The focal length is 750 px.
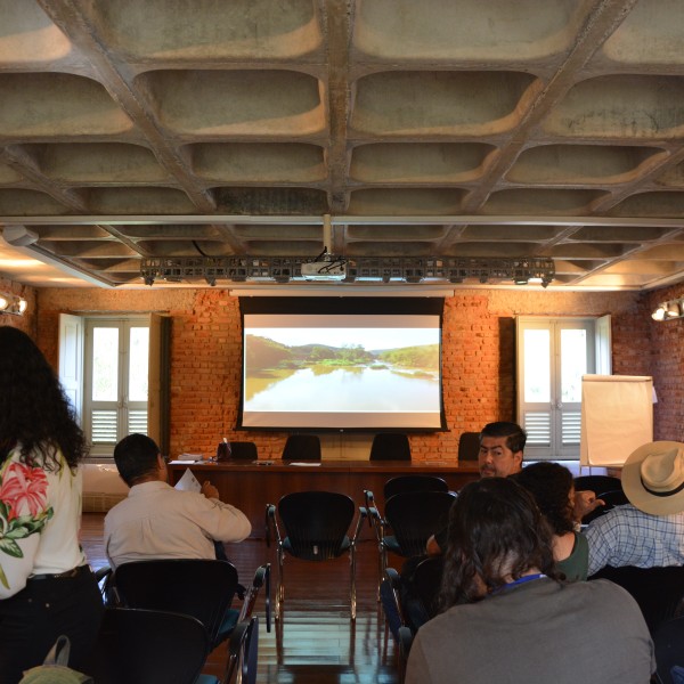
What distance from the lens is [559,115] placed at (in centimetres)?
446

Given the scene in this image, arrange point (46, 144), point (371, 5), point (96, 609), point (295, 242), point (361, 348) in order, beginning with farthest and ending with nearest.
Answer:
point (361, 348)
point (295, 242)
point (46, 144)
point (371, 5)
point (96, 609)

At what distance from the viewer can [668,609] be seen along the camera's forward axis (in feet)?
10.4

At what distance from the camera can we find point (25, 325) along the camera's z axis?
10648mm

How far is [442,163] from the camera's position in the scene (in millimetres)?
5543

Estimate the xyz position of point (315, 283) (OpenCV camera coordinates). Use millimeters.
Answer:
(-380, -832, 10633)

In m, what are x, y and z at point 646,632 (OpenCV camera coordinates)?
(0.66, 0.63, 1.62)

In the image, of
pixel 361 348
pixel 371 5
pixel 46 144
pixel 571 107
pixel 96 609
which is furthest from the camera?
pixel 361 348

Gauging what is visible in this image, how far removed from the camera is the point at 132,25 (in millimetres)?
3457

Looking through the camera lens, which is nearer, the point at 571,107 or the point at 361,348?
the point at 571,107

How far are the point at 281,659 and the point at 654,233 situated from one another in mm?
5386

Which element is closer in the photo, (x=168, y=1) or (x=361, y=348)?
(x=168, y=1)

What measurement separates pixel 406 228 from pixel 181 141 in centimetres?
347

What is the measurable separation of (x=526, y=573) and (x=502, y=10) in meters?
2.72

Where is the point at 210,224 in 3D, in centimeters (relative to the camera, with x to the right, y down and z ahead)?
(-124, -111, 707)

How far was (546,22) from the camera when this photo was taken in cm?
346

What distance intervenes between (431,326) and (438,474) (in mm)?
3355

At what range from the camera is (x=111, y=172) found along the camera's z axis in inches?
217

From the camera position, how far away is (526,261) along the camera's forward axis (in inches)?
333

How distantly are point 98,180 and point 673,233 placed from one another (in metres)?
5.22

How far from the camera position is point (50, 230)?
7.48 meters

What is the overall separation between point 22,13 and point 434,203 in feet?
12.7

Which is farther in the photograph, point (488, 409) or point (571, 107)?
point (488, 409)
